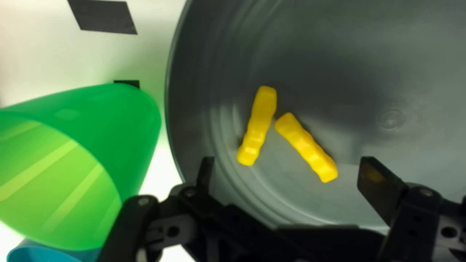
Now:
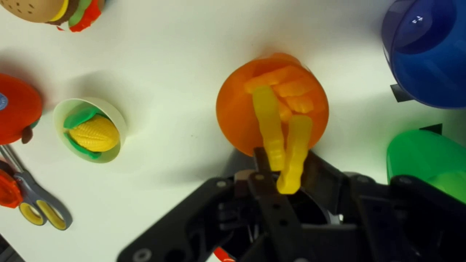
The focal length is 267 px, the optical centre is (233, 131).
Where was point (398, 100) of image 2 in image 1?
[81, 27]
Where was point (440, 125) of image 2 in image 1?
[137, 81]
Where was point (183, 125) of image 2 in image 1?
out of view
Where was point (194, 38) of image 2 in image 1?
out of view
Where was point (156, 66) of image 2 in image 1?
out of view
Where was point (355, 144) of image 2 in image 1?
[40, 82]
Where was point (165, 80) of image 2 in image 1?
out of view
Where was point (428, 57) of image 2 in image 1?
out of view
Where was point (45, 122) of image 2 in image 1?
out of view
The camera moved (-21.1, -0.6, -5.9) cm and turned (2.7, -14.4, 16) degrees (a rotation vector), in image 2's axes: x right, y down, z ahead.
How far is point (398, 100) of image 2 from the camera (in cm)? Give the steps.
In image 1: (81, 27)
Lens distortion: small
With the camera's turn undone = (81, 27) rotated by (-2.7, 14.4, -16) degrees = (143, 83)
Shift in x = 143 - 398 = -255 px
Pixels from centre = 143 - 233 = -90 px
Depth = (focal length × move right - pixels from centre × move ahead) / shift = (267 × (-21.1) - (-90) × (-5.9)) / (-255) = (-5633.7 - 531) / (-255) = -6164.7 / (-255) = 24.2 cm
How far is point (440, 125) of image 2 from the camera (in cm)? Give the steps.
In image 1: (137, 81)
Lens distortion: small
With the camera's turn undone = (137, 81) rotated by (-2.7, 14.4, -16) degrees = (200, 114)
Shift in x = 200 - 440 = -240 px
Pixels from centre = 200 - 233 = -33 px
Depth = (focal length × move right - pixels from centre × move ahead) / shift = (267 × (-21.1) - (-33) × (-5.9)) / (-240) = (-5633.7 - 194.7) / (-240) = -5828.4 / (-240) = 24.3 cm
